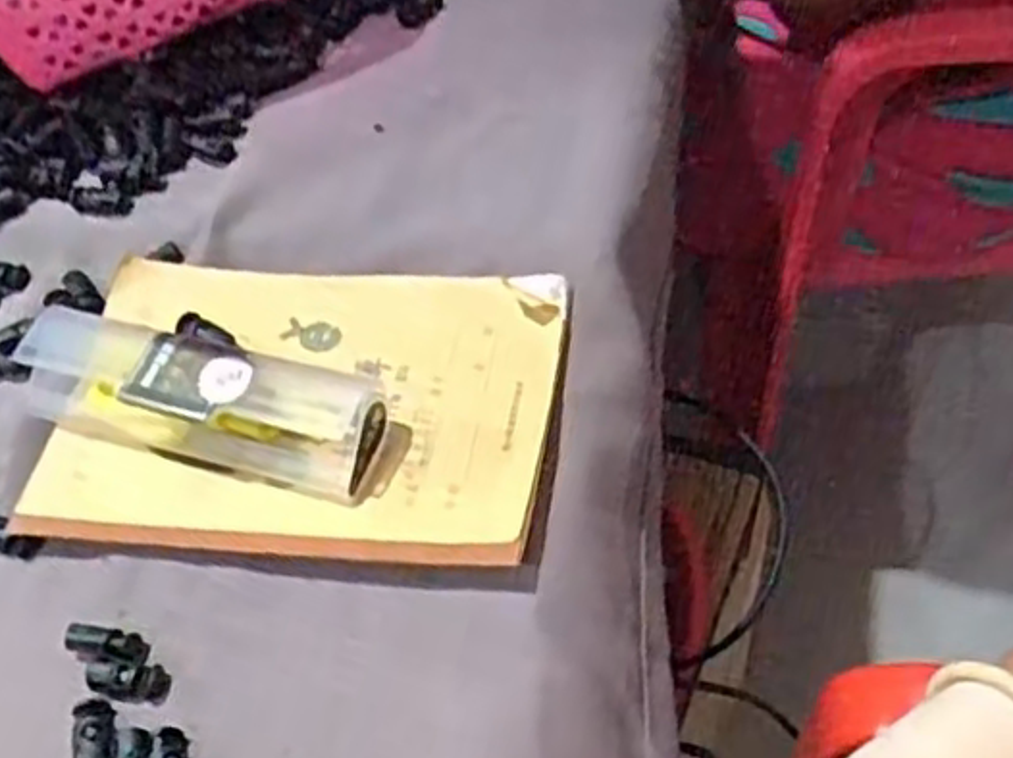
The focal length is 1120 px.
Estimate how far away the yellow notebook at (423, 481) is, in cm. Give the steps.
Opposite edges: (56, 424), (553, 445)
Actual span ~ 20.6 cm
Apparent span = sqrt((553 - 56)**2 + (445 - 424)**2) = 497 px
Distance from the camera = focal length * actual span / apparent span = 1120 * 20.6 / 497 = 46.4 cm
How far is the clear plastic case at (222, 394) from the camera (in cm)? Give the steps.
Opposite edges: (15, 347), (383, 446)
Actual span ~ 15.4 cm
Apparent span = sqrt((383 - 15)**2 + (446 - 347)**2) = 381 px
Distance from the camera = focal length * actual span / apparent span = 1120 * 15.4 / 381 = 45.3 cm
